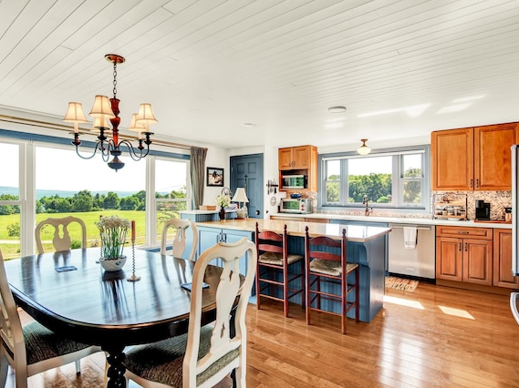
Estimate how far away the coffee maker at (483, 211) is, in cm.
448.0
